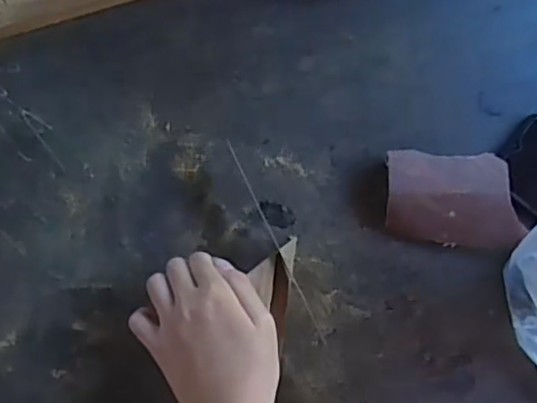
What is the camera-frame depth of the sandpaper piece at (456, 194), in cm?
49.2
